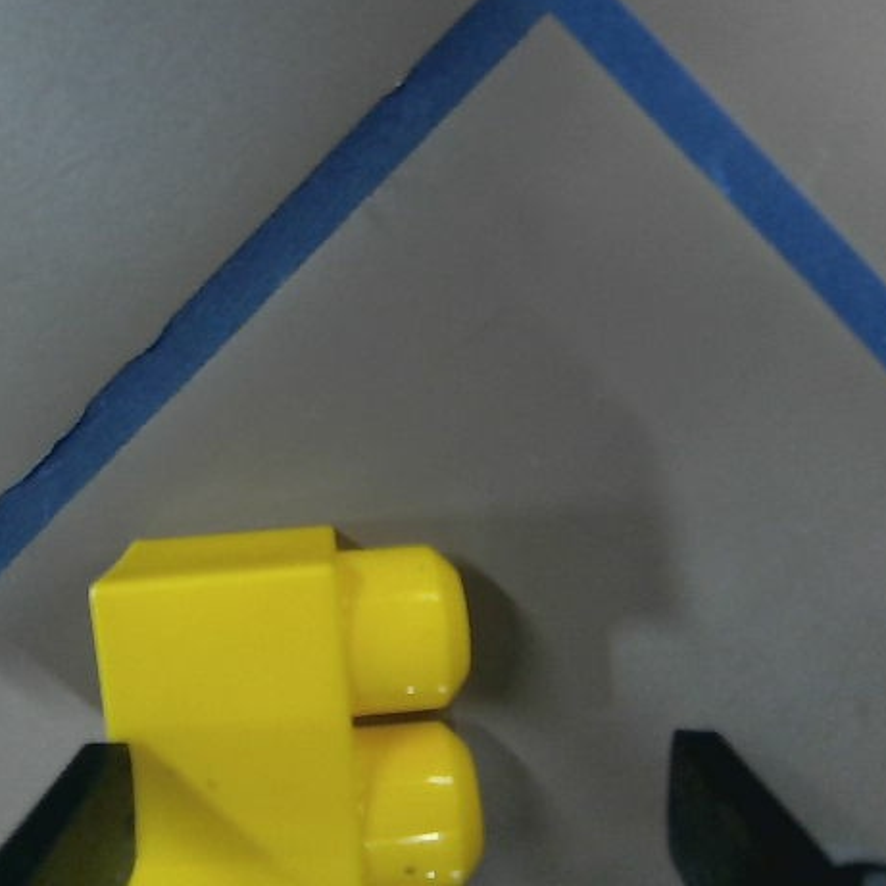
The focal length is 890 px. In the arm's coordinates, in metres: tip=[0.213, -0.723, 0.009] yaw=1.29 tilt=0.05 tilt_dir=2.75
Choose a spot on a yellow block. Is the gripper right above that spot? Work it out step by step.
Yellow block: at (275, 704)
Going straight down, the gripper lands at: (404, 747)
Offset right in the picture ~ -0.021 m
Offset up in the picture ~ 0.017 m
Picture right, in the arm's axes = (cos(yaw), sin(yaw)) = (cos(1.29), sin(1.29)) = (0.277, 0.961)
Picture up, in the arm's axes = (-sin(yaw), cos(yaw)) = (-0.961, 0.277)
Move = offset right * picture right + offset up * picture up = -0.021 * (0.277, 0.961) + 0.017 * (-0.961, 0.277) = (-0.022, -0.015) m
New position = tip + move = (0.213, -0.723) + (-0.022, -0.015) = (0.191, -0.738) m
Distance to move = sqrt((-0.022)**2 + (-0.015)**2) = 0.027 m
Lined up (within 0.02 m)? 0.027 >= 0.02, so no
